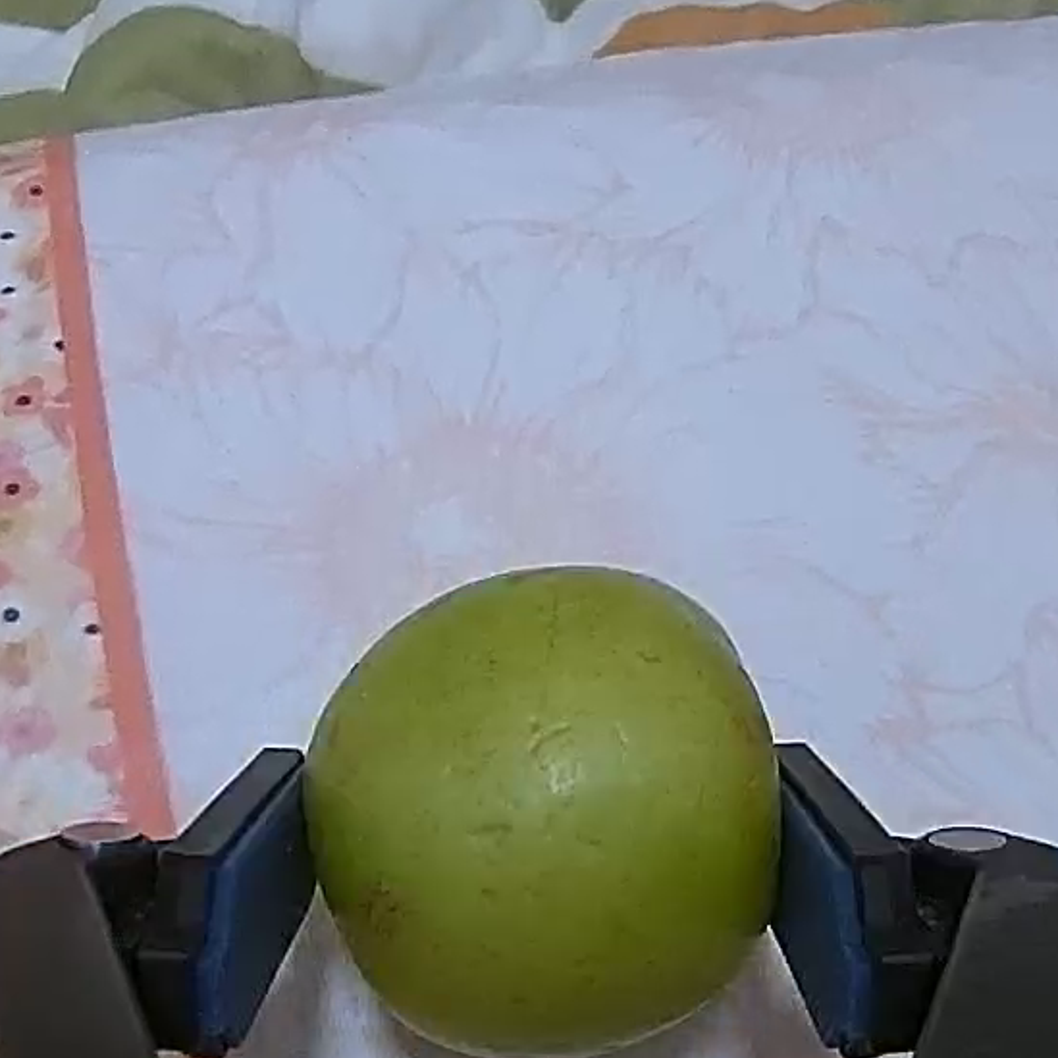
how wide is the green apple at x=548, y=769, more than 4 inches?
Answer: no
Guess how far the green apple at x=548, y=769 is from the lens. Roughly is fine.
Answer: About 12 centimeters from the camera.
